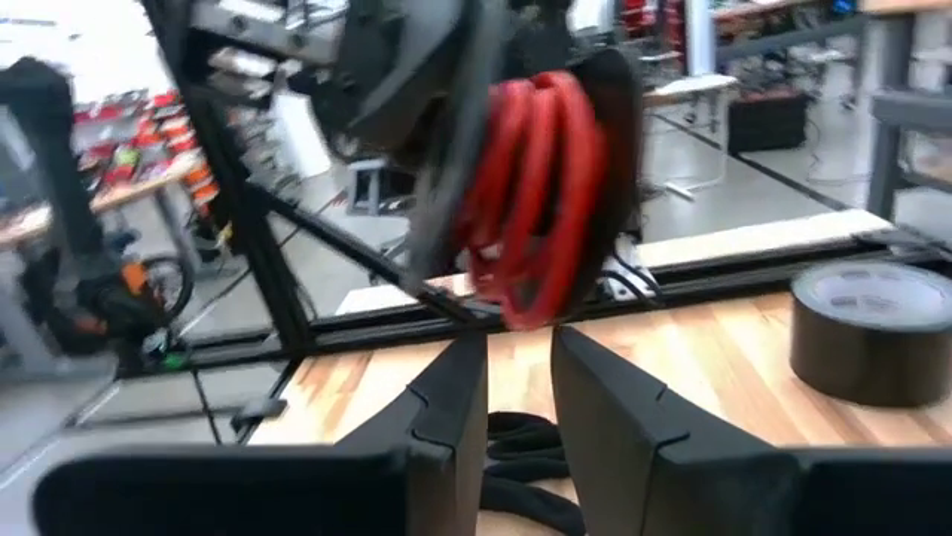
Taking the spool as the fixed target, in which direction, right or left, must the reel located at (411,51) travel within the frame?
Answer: right
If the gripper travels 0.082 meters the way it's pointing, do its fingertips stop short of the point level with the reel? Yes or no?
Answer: No
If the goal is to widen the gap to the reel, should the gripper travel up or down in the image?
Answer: down
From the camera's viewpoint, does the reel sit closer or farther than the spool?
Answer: closer
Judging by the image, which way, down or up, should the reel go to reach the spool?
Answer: down
